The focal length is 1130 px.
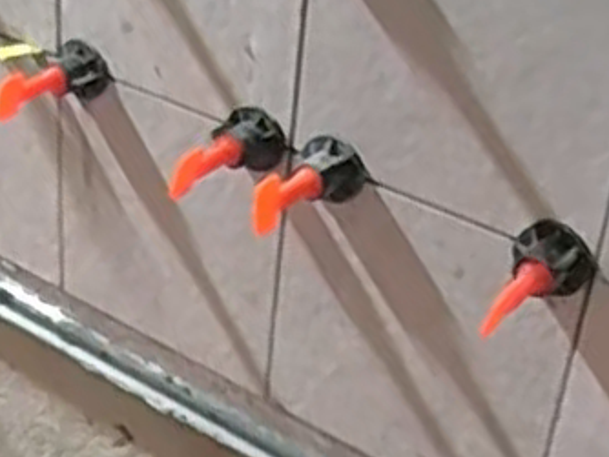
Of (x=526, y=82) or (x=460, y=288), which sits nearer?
(x=526, y=82)

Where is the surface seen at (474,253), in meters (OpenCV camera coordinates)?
(0.073, 0.011, 0.490)

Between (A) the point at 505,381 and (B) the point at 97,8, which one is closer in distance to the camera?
(A) the point at 505,381

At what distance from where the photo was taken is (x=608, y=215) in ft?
1.457

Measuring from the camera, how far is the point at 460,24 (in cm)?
44.9

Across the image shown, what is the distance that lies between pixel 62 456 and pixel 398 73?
1.367ft

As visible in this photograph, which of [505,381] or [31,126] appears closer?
[505,381]

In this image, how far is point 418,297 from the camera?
1.699 ft

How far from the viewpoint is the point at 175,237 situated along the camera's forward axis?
1.965ft

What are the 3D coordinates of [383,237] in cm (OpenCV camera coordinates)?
(3.6, 0.4, 51.6)

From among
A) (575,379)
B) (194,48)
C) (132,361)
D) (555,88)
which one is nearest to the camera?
(555,88)

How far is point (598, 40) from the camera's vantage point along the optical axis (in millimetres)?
419

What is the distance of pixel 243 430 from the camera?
0.643 m

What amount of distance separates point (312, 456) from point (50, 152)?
0.727 ft

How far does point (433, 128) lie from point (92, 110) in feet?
0.671

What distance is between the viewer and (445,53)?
460 millimetres

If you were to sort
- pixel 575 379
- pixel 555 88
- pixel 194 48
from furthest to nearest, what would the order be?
pixel 194 48 > pixel 575 379 > pixel 555 88

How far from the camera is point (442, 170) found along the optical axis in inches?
18.89

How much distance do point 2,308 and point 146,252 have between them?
0.176 meters

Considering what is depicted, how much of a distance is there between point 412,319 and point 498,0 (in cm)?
15.9

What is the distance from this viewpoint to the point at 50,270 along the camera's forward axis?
0.671 meters

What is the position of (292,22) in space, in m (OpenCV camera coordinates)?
(-0.005, -0.091, 0.496)

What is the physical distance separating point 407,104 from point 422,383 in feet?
0.453
